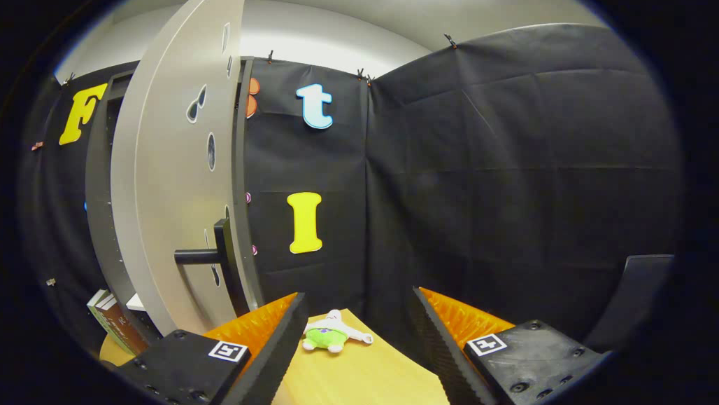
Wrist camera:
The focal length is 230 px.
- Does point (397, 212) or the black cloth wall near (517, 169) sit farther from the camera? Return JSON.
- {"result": "point (397, 212)"}
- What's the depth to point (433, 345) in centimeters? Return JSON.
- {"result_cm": 8.8}
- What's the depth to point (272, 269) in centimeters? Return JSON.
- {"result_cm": 85.7}
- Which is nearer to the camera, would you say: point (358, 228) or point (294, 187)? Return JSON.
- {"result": "point (294, 187)"}
